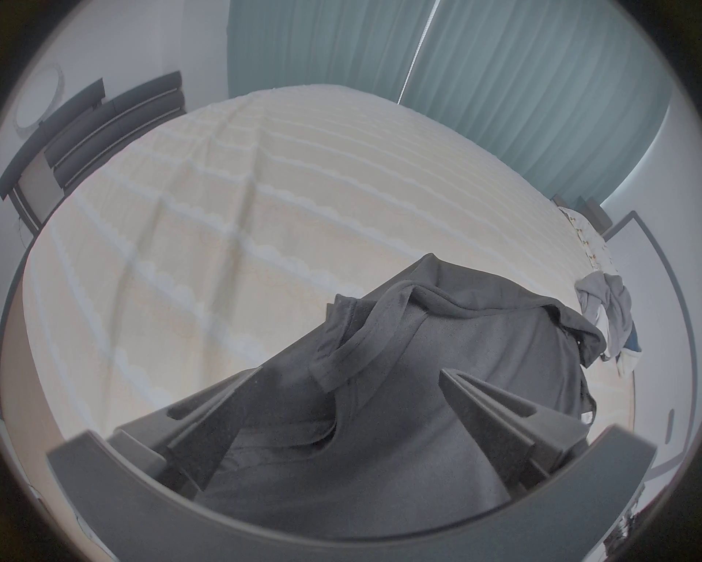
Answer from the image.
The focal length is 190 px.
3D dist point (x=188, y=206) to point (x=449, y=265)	30.0 cm
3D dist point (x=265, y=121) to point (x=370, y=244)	37.0 cm
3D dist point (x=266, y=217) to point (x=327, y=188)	8.6 cm
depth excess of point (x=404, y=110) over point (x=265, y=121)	39.3 cm
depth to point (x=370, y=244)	18.9 cm
